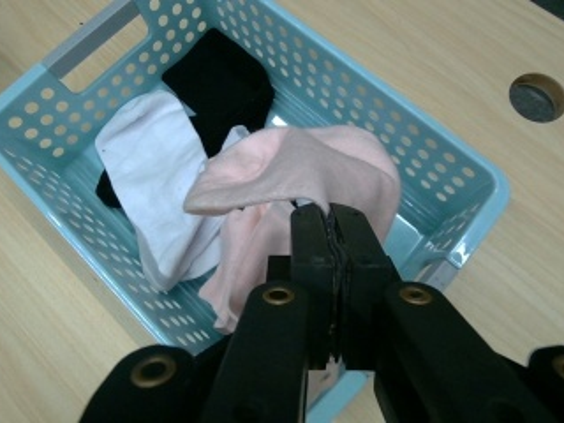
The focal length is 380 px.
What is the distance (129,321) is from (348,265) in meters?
0.267

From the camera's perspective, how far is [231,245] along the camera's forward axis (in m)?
0.260

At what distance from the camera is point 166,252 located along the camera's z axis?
0.886 feet

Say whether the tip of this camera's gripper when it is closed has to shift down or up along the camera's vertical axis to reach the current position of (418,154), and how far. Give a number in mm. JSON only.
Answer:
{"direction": "up", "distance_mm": 47}

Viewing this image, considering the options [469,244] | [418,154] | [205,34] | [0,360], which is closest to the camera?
[469,244]

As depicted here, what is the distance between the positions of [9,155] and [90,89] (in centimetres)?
7.8

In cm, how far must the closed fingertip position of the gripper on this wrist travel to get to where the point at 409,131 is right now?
17.4

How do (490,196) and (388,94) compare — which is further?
(388,94)

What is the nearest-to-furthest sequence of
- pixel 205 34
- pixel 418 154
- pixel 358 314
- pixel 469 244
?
1. pixel 358 314
2. pixel 469 244
3. pixel 418 154
4. pixel 205 34

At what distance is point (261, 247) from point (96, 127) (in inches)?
7.66

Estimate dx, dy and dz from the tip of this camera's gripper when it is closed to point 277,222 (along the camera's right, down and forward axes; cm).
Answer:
(-1.4, 0.1, 13.9)

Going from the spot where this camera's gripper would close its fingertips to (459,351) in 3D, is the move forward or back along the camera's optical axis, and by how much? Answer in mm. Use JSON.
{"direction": "back", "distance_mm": 57}

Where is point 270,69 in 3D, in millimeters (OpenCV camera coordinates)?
(-10, -125, 338)

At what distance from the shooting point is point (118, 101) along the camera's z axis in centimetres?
32.9

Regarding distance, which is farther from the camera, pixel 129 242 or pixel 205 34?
pixel 205 34

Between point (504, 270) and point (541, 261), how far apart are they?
1.19 inches

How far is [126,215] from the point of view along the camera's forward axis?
1.053 feet

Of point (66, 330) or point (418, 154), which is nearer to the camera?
point (418, 154)

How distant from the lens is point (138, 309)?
218mm

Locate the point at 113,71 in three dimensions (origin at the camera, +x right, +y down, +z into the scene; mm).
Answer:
(-133, -111, 305)

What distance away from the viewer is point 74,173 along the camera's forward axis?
33.4 cm

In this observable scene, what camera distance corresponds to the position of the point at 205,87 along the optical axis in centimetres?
34.0

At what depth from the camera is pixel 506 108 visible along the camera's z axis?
32.8cm

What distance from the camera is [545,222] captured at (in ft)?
0.987

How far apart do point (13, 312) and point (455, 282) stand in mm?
349

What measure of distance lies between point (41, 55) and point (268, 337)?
1.383ft

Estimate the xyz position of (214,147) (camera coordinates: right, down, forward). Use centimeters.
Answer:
(-5.3, -5.0, 30.1)
